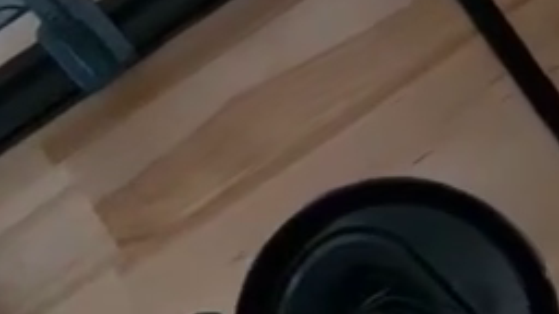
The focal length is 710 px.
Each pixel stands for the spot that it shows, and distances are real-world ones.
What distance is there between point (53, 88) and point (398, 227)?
21.2cm

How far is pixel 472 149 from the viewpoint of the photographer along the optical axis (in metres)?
0.267

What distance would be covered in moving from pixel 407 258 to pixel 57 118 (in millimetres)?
227

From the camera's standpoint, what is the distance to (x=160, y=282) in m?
0.276

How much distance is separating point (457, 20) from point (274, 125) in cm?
8.2

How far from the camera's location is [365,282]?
0.091m

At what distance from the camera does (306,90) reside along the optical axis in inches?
11.00

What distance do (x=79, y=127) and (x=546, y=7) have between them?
0.188 m

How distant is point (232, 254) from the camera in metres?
0.274

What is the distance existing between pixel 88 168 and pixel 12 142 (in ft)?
0.099

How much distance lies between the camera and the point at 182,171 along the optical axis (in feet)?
0.922

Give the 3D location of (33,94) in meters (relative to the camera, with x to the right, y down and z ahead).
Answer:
(-0.089, -0.022, 0.278)

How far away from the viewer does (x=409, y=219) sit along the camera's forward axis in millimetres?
92

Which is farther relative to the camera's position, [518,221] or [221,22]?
[221,22]

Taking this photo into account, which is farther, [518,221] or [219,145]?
[219,145]

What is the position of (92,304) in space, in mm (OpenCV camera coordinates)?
(-70, 57, 278)

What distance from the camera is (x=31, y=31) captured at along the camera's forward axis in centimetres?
27.8

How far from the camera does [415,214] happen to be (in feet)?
0.300

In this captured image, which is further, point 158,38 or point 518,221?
point 158,38

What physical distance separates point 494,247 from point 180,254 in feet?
0.655

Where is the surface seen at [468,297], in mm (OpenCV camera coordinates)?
(25, 18, 89)
